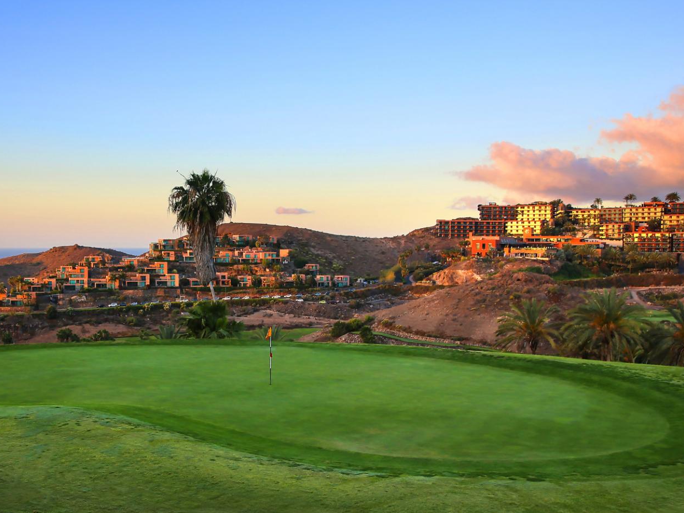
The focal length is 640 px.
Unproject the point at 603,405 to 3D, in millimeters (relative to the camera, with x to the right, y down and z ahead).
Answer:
(5020, 2911, 12986)

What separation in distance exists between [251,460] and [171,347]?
12125 millimetres

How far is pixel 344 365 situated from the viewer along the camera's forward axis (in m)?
16.7

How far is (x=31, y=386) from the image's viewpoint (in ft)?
42.7

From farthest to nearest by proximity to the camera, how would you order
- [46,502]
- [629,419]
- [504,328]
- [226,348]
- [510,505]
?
1. [504,328]
2. [226,348]
3. [629,419]
4. [510,505]
5. [46,502]

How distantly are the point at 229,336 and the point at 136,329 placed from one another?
47644 millimetres

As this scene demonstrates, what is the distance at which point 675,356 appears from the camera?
26.8 metres

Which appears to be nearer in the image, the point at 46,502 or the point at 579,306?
the point at 46,502

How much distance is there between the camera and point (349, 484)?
7.64 meters

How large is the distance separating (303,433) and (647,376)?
8.90 meters

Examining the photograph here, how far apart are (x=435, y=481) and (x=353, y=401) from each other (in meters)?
4.51

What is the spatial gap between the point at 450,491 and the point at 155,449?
12.6 ft

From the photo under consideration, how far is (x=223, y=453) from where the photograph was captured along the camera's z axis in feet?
27.9

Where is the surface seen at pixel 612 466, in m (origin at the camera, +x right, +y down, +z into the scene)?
(3.64, 2.88, 9.07)

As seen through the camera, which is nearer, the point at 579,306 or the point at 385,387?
the point at 385,387

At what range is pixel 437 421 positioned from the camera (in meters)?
11.0

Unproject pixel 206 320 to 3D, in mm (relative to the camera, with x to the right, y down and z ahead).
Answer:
(-5910, 2805, 27442)

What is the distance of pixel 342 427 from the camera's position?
34.5 ft

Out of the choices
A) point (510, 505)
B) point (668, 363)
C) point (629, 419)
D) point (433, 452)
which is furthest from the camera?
point (668, 363)

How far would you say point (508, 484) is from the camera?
7.93 m

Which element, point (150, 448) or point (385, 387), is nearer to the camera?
point (150, 448)

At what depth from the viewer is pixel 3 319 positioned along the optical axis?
7239 centimetres

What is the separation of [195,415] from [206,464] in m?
2.96
